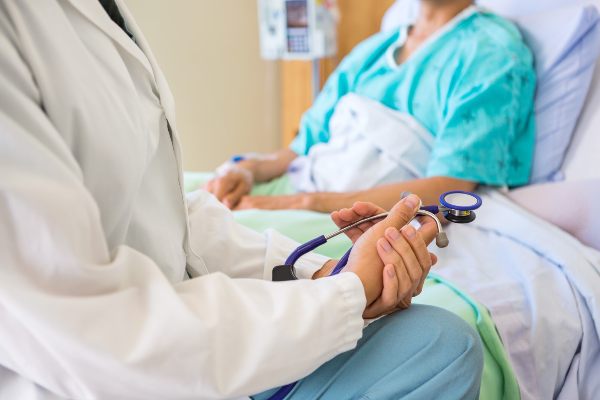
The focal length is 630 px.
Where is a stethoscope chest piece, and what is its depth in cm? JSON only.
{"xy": [459, 206], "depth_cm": 74.9}
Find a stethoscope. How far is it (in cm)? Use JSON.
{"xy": [449, 208], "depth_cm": 76.0}
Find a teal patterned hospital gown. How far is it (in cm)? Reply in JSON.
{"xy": [447, 96], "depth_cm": 114.4}
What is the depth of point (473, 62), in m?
1.123
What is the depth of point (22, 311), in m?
0.556
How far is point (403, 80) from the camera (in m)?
1.238
